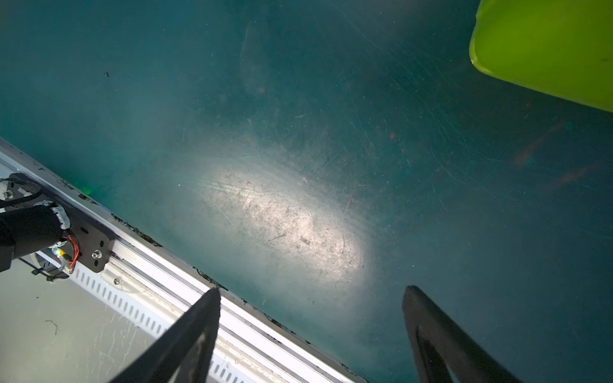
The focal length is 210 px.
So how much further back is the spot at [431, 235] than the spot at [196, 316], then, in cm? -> 17.9
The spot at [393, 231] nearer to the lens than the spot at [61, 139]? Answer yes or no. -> yes
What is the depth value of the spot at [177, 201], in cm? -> 31.1
